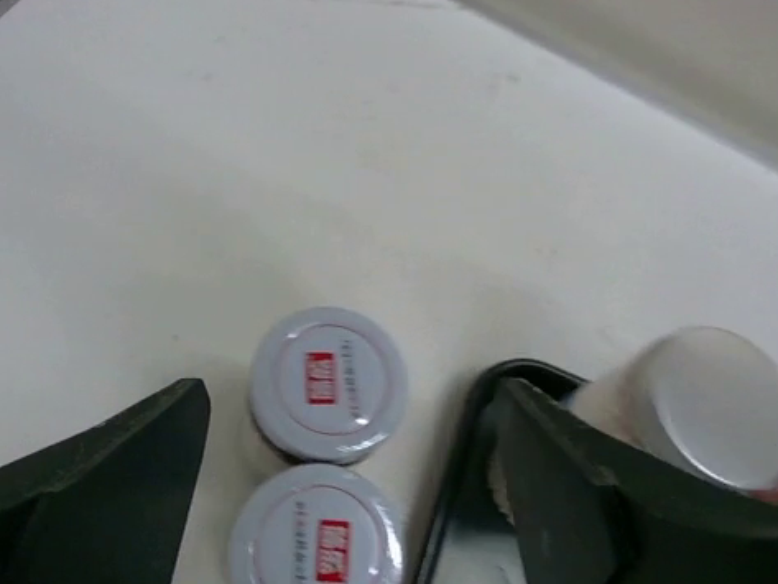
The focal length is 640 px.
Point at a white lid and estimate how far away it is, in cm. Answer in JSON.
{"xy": [318, 545], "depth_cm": 22.1}
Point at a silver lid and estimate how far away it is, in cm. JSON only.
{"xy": [713, 403], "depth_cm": 21.6}
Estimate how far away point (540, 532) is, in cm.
11.4
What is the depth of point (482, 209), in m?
0.415
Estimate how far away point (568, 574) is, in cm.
9.8
